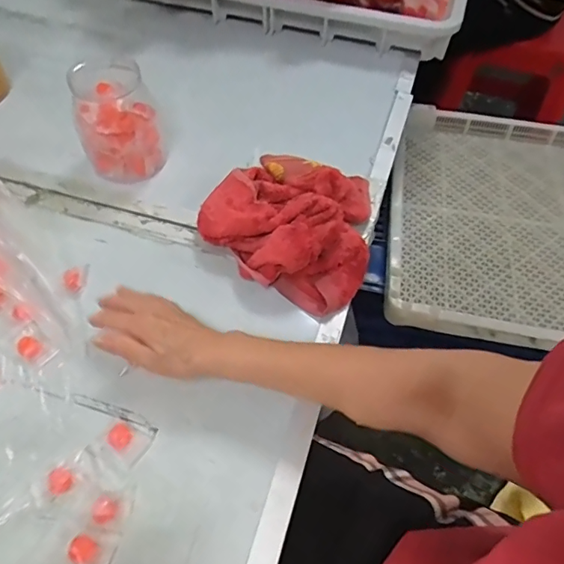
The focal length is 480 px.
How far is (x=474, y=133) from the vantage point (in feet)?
3.288

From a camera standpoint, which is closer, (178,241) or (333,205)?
(333,205)

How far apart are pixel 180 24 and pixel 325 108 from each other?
0.297m

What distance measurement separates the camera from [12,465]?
1.416 feet

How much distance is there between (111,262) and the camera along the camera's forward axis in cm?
55.5

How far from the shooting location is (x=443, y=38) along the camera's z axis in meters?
0.755

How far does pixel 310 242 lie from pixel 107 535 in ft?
1.072

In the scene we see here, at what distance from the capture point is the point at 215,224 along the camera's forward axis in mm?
543

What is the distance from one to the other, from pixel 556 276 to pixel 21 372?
80.8cm

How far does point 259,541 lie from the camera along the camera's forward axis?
0.403 metres

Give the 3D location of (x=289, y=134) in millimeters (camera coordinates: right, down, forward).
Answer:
(14, -285, 926)

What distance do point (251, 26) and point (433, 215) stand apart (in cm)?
46.1

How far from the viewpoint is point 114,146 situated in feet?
1.951

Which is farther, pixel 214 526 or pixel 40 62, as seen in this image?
pixel 40 62

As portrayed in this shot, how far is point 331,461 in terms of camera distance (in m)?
0.542

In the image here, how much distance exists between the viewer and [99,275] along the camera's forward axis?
1.784 ft

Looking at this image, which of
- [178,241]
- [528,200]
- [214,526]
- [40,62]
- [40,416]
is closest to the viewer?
[214,526]

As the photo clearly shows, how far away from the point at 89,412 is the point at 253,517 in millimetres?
185

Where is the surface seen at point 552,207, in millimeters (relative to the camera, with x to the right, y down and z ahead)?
(508, -140, 902)

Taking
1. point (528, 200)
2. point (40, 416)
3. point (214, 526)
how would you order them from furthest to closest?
point (528, 200) > point (40, 416) > point (214, 526)

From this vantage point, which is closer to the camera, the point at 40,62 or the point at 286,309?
the point at 286,309

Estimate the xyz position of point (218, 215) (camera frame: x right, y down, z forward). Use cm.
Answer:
(-7.2, -7.6, 54.4)

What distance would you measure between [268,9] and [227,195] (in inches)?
16.40
